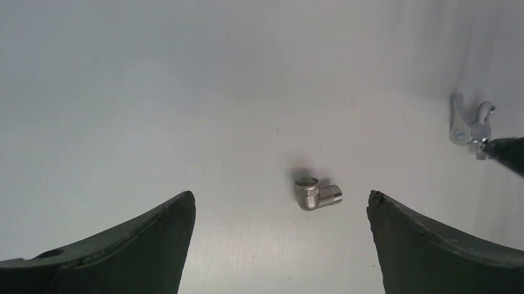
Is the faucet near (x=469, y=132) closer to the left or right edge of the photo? Right
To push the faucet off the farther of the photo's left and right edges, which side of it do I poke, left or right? Right
